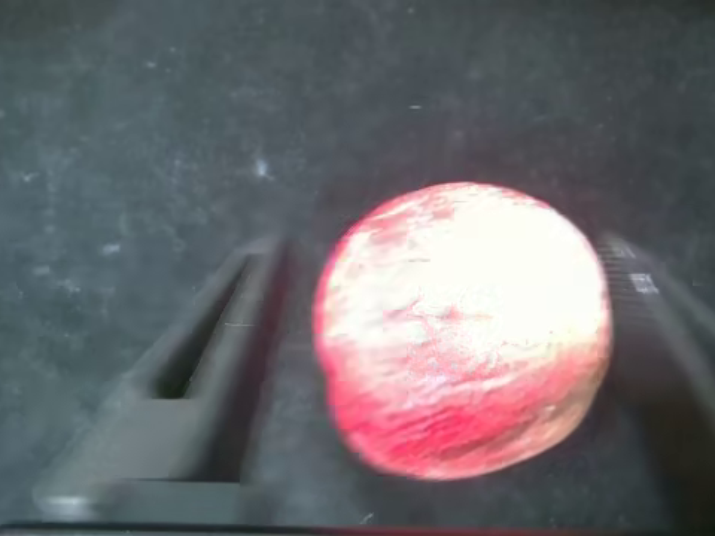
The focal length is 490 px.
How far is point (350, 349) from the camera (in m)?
0.099
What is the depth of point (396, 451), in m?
0.097
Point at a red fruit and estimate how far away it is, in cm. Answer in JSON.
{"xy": [464, 320], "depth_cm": 9.5}
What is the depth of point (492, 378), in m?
0.094
